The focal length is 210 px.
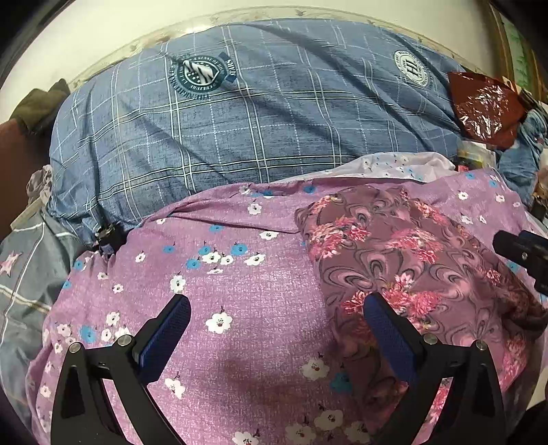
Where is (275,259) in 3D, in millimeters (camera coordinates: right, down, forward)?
(-1, 30, 259)

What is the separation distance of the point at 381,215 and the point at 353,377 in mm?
173

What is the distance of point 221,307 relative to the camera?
21.0 cm

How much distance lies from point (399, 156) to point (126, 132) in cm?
60.7

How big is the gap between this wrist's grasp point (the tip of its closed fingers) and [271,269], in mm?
116

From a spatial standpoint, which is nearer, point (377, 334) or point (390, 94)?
point (377, 334)

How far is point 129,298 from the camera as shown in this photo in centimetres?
22.7

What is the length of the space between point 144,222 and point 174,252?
0.172 metres

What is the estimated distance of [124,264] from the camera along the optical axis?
28.9cm

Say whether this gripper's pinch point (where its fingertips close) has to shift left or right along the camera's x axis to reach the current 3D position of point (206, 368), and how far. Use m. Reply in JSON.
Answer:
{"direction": "left", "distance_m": 0.064}

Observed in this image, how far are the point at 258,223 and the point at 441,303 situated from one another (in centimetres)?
25.6

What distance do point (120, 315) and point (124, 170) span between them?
312mm

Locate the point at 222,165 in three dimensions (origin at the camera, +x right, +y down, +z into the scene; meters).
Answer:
(-0.106, -0.135, 0.390)

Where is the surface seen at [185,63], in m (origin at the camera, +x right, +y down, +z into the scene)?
(-0.197, -0.371, 0.314)

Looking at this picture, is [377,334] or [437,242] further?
[437,242]

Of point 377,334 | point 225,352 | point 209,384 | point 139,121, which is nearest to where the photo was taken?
point 377,334

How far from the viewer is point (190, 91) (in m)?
0.341

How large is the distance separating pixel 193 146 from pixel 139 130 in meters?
0.138

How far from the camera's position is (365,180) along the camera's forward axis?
1.202 feet

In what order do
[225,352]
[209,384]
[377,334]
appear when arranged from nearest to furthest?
1. [377,334]
2. [209,384]
3. [225,352]

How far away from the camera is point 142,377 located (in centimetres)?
5.4

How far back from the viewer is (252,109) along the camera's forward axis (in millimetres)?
370

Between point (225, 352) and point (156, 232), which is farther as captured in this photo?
point (156, 232)

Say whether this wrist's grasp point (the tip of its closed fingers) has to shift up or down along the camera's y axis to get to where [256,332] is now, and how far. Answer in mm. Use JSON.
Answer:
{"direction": "down", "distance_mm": 57}

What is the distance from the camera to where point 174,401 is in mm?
131

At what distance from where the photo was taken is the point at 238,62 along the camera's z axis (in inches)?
13.10

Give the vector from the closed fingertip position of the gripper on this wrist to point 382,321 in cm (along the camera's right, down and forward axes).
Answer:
(5.0, 0.7, -4.4)
